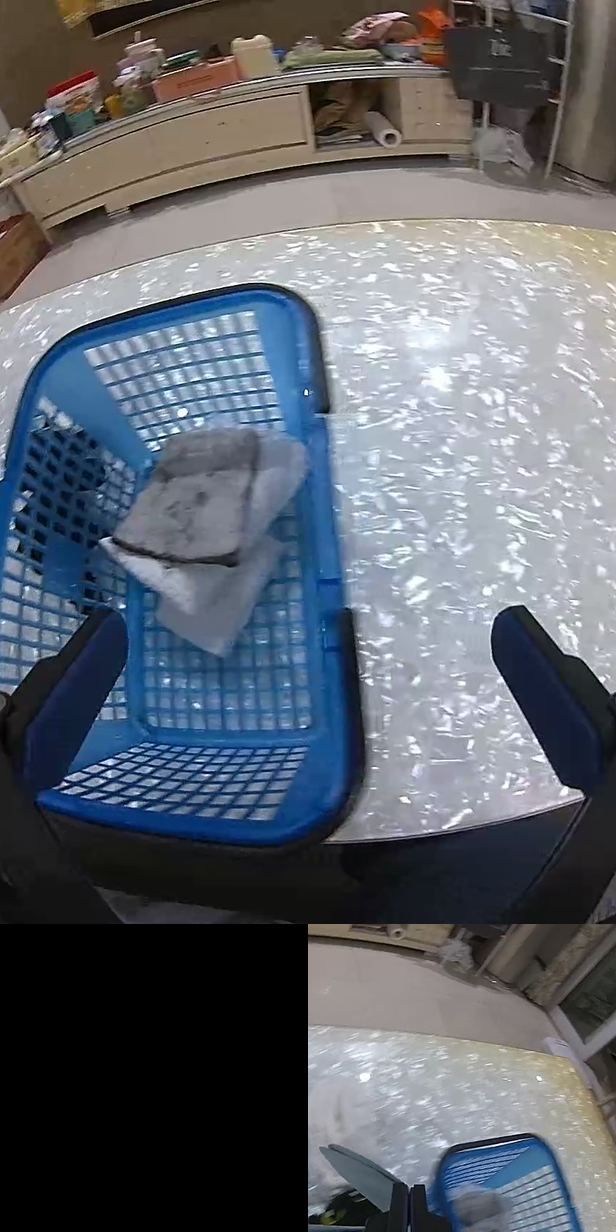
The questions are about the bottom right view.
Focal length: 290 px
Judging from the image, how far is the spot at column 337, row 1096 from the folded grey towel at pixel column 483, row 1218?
about 24.6 centimetres

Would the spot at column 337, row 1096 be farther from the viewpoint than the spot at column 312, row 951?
no

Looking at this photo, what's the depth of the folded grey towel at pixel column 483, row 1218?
about 31.3 centimetres

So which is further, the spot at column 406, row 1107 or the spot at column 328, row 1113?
the spot at column 406, row 1107

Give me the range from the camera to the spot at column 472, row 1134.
about 46.8 centimetres

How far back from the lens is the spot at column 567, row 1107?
about 69.6 centimetres

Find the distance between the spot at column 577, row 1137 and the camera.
about 65.1 centimetres

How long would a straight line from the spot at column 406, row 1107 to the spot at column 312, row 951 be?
about 124.2 centimetres

